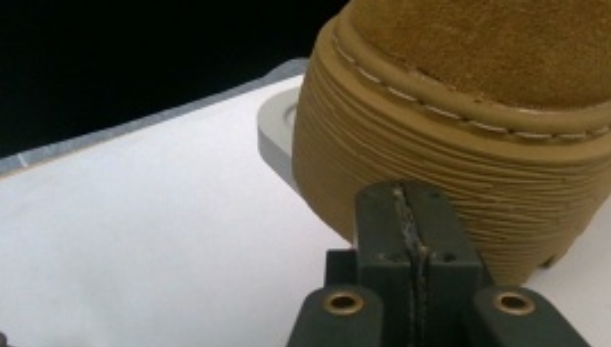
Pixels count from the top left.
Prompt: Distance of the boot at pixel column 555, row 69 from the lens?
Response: about 0.096 metres

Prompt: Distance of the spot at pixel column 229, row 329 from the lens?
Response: about 0.306 metres

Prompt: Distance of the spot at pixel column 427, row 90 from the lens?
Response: about 0.104 metres

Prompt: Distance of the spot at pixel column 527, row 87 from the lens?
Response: about 0.099 metres

